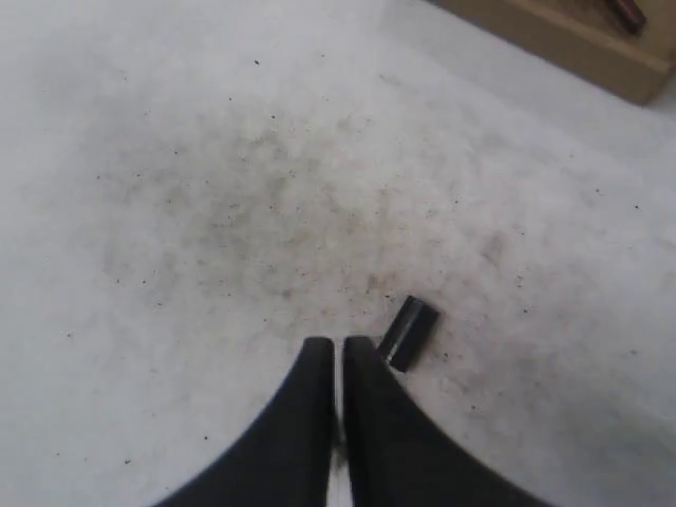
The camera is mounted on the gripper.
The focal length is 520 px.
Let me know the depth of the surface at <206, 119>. about 311 millimeters
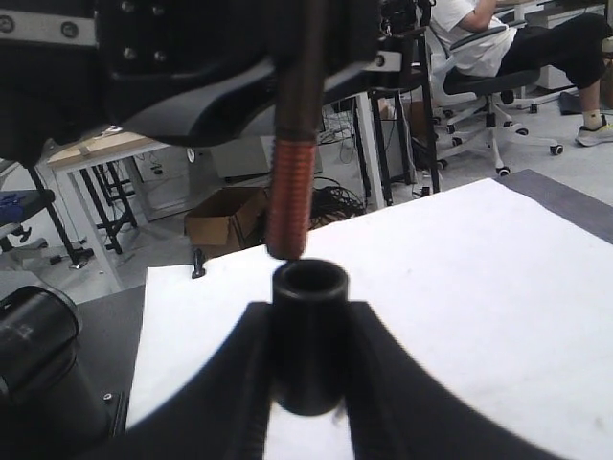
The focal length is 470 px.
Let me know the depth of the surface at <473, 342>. about 487 millimeters
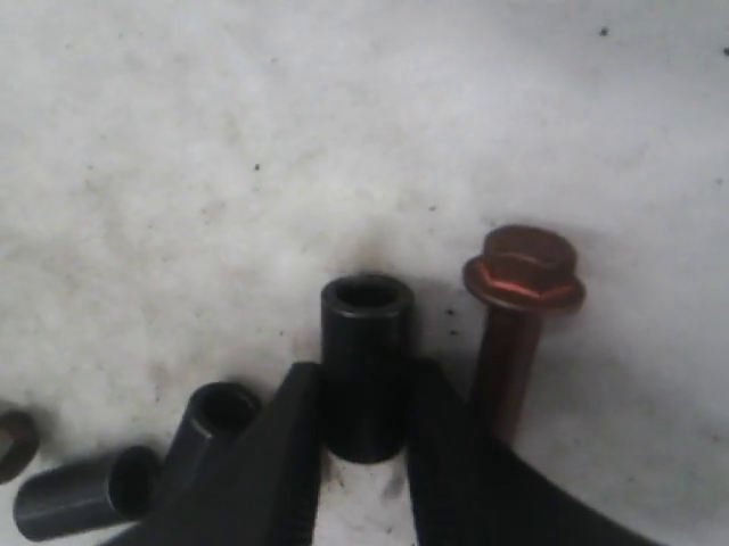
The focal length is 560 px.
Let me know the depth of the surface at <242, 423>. about 123 millimeters
